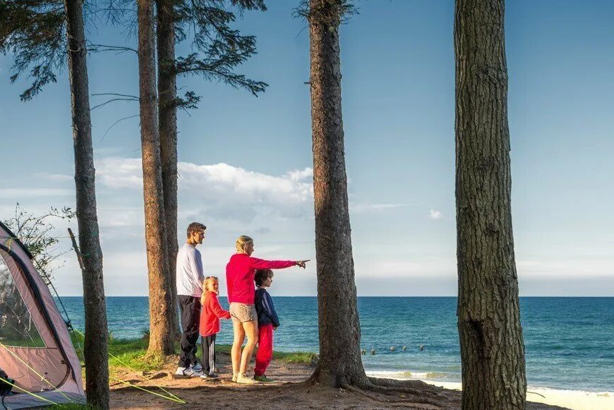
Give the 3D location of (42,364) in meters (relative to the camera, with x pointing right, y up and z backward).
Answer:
(-3.17, -1.93, -8.30)

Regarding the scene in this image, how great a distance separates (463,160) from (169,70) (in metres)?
10.1

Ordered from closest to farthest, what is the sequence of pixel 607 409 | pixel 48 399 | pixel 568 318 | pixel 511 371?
pixel 511 371 < pixel 48 399 < pixel 607 409 < pixel 568 318

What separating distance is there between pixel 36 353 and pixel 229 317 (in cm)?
261

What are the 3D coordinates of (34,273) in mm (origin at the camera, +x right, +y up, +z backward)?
(-3309, -850, -8524)

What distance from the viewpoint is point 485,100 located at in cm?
455

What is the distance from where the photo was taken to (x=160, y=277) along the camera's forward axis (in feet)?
40.0

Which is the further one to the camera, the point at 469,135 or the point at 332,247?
the point at 332,247

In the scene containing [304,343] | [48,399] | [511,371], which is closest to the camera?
[511,371]

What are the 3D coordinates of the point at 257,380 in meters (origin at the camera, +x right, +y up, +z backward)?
(-0.72, -2.55, -9.90)

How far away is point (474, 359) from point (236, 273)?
5.32 meters

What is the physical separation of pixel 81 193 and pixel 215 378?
4152mm

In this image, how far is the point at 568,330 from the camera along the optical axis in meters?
52.7

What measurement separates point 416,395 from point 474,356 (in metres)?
4.56

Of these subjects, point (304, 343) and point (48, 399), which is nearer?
point (48, 399)

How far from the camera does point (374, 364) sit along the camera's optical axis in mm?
29210

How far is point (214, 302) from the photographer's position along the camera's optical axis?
32.2 feet

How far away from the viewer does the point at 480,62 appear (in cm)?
457

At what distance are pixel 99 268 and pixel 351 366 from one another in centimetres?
362

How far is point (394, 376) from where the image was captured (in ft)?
67.2

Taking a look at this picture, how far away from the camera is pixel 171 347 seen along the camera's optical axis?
39.7ft

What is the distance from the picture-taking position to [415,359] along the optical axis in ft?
102

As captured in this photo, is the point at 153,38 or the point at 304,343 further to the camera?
the point at 304,343
